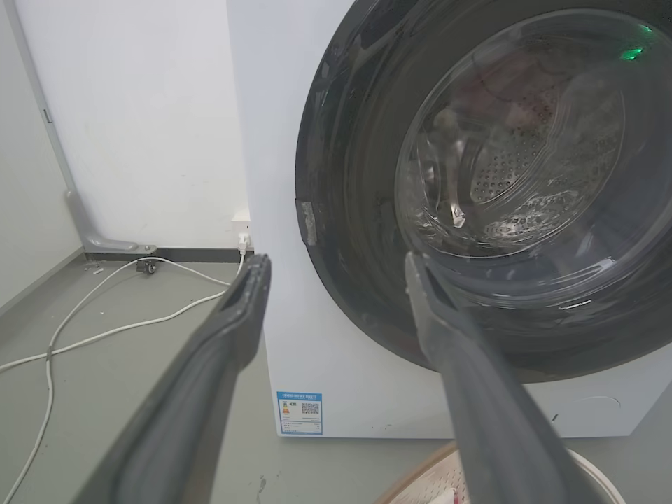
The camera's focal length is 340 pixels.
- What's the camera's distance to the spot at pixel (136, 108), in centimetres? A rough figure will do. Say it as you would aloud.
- Ninety-one centimetres
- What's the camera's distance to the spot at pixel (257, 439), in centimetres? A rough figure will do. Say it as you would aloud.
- Sixty-three centimetres
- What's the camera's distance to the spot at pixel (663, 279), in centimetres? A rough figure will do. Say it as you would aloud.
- Thirty-six centimetres
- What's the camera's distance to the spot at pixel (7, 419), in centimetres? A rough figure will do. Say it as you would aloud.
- Sixty-eight centimetres
